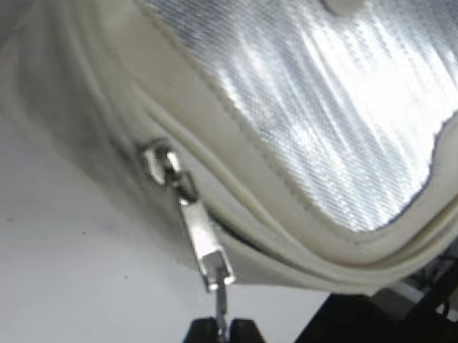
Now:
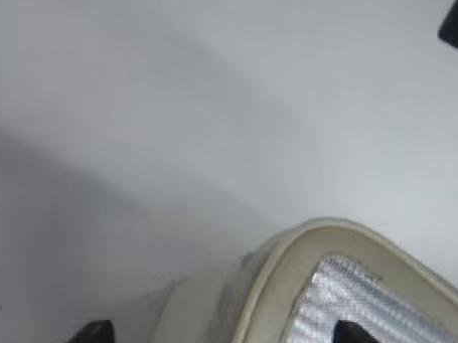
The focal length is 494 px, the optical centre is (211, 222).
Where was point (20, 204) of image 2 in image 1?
out of view
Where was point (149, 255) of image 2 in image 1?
out of view
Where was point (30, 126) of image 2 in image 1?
out of view
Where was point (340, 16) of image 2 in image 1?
out of view
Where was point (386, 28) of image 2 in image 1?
out of view
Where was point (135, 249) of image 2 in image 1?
out of view
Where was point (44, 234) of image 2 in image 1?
out of view
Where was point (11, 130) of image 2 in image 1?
out of view
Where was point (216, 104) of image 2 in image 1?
out of view
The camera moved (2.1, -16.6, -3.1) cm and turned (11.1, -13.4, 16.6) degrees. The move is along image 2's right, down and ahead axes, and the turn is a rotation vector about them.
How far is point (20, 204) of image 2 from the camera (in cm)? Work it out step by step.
In image 1: out of view, so can't triangulate
Depth by eye ≈ 30.0 cm
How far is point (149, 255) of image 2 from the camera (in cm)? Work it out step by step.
In image 1: out of view, so can't triangulate
Depth by eye ≈ 31.3 cm
